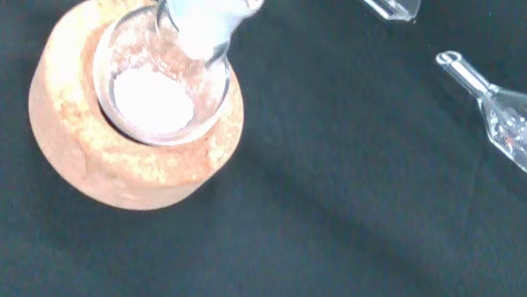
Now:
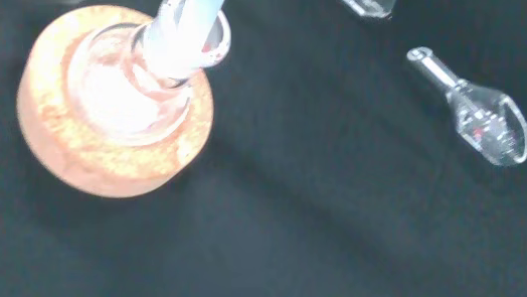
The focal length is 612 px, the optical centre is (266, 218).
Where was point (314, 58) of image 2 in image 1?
[340, 61]
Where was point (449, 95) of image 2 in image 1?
[480, 101]
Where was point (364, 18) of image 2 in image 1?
[389, 21]
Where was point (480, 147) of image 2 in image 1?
[513, 157]
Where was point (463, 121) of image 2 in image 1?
[494, 129]
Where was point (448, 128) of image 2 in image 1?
[479, 135]
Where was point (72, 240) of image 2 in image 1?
[91, 258]
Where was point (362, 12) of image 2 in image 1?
[387, 15]
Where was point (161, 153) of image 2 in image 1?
[191, 155]
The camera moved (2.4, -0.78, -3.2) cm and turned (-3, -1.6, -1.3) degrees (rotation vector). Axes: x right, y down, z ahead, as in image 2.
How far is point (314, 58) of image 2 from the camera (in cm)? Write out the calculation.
Same point in image 1: (340, 61)
Lens distortion: small
Corrected for the turn = (340, 61) rotated by (3, 1.6, 1.3) degrees = (363, 28)
Disparity in x = 363 - 314 = 49 px
Pixels from centre = 363 - 266 = 97 px
Depth = (focal length · move right - pixels from centre · move ahead) / disparity = (612 · 2.4 - 97 · (-3.2)) / 49 = (1468.8 - (-310.4)) / 49 = 1779.2 / 49 = 36.3 cm
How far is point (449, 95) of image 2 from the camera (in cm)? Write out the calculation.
Same point in image 1: (480, 101)
Lens distortion: small
Corrected for the turn = (480, 101) rotated by (3, 1.6, 1.3) degrees = (505, 71)
Disparity in x = 505 - 449 = 56 px
Pixels from centre = 505 - 266 = 239 px
Depth = (focal length · move right - pixels from centre · move ahead) / disparity = (612 · 2.4 - 239 · (-3.2)) / 56 = (1468.8 - (-764.8)) / 56 = 2233.6 / 56 = 39.9 cm
